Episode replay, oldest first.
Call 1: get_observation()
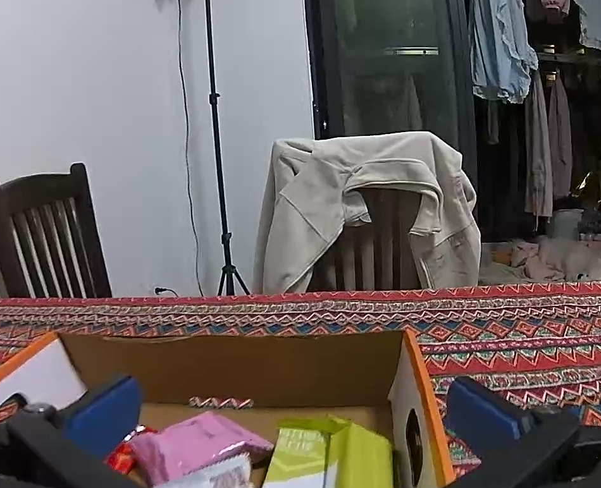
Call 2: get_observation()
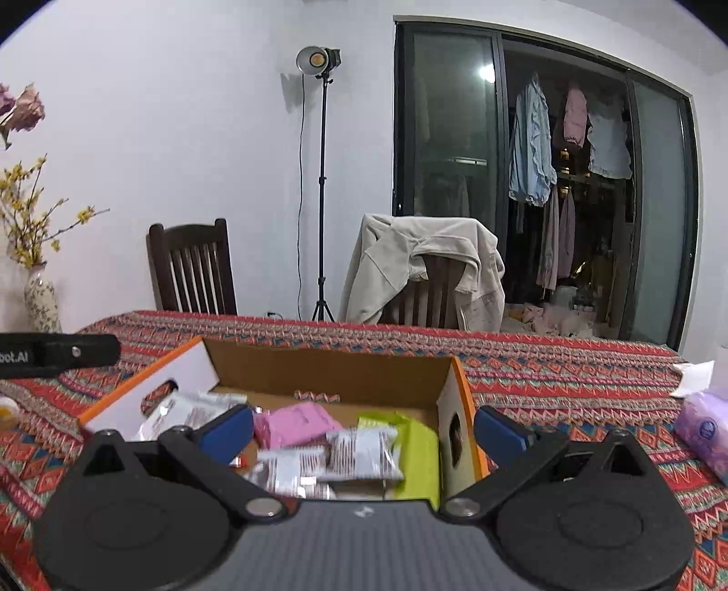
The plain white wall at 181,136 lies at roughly 85 cm from the camera.
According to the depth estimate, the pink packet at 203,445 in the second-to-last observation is 30 cm from the camera.
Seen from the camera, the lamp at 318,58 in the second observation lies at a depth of 136 cm.
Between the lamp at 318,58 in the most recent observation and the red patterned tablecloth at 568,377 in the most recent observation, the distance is 185 cm.
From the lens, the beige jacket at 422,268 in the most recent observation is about 116 cm away.
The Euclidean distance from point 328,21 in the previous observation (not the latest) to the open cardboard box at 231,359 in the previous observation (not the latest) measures 183 cm.
